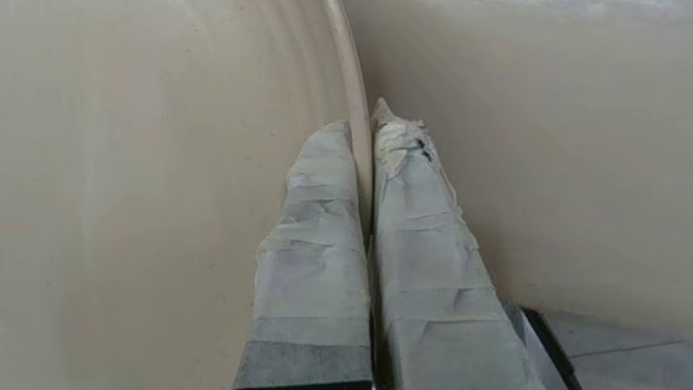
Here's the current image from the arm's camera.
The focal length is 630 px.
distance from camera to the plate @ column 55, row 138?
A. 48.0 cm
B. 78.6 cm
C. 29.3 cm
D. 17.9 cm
D
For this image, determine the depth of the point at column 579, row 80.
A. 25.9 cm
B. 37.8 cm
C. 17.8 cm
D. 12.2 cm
C
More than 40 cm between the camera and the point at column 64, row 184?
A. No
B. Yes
A
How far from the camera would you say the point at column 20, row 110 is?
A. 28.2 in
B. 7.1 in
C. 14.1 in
B
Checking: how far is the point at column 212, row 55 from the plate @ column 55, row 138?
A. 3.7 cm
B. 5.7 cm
B
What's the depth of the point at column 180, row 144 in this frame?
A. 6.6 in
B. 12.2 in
A
